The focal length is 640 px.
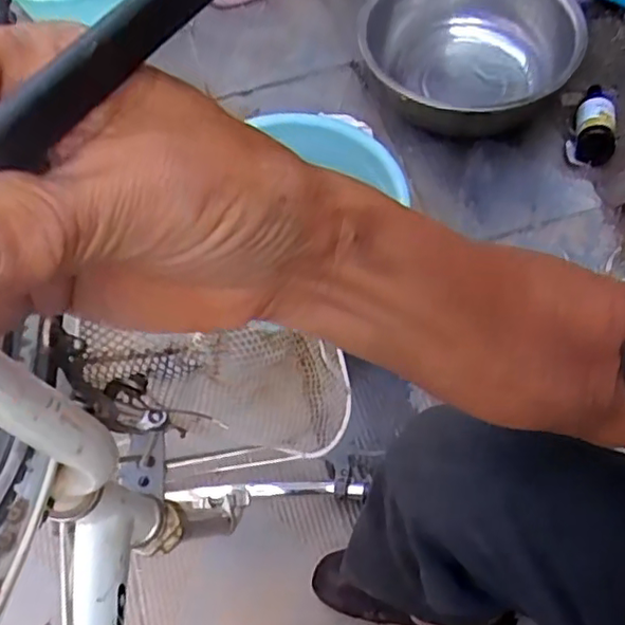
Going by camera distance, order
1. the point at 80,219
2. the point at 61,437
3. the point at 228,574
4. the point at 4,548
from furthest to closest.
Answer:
the point at 228,574 → the point at 4,548 → the point at 61,437 → the point at 80,219

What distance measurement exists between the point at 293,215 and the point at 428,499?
10.48 inches

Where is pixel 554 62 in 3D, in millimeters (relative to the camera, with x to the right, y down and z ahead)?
(455, -461, 1213)

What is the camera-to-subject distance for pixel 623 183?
0.944m

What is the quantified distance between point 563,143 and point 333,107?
464mm

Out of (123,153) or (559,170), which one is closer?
(123,153)

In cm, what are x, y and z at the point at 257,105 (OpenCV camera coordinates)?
(-9.7, -38.3, 127.3)

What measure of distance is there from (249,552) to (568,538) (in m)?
0.548

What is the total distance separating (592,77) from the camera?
43.20 inches

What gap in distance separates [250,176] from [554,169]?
1.030 m

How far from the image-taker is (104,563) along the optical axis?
417 mm

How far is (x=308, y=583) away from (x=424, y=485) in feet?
1.591

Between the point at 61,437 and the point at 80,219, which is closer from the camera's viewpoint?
the point at 80,219

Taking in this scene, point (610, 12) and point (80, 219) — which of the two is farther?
point (610, 12)

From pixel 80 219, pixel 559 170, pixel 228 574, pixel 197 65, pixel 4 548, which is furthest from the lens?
pixel 197 65

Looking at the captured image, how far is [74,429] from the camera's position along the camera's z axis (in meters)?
0.289

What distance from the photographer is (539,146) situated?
1.109m

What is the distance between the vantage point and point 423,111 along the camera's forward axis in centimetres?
106.6

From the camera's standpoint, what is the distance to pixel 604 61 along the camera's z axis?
112.4 centimetres

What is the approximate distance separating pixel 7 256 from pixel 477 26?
114.5cm

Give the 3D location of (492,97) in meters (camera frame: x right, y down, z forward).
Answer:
(0.345, -0.403, 1.239)

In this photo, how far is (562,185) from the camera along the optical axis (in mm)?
1064

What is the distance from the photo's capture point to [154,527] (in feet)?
1.641
